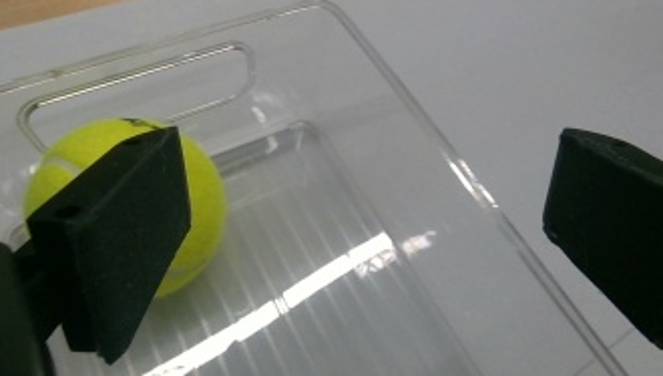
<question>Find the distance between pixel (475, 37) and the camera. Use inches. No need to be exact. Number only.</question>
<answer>11</answer>
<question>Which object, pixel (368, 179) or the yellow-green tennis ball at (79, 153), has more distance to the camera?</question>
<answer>pixel (368, 179)</answer>
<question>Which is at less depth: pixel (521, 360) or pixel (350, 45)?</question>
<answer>pixel (521, 360)</answer>
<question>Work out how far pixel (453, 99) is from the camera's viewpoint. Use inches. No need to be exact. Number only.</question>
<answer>10</answer>
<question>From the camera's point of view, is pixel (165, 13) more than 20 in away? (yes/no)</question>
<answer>no</answer>
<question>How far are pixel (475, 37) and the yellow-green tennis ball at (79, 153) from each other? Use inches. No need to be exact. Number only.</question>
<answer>10</answer>
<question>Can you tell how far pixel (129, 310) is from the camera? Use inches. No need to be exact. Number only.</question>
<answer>3</answer>
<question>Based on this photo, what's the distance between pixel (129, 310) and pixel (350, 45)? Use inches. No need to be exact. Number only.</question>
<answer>9</answer>
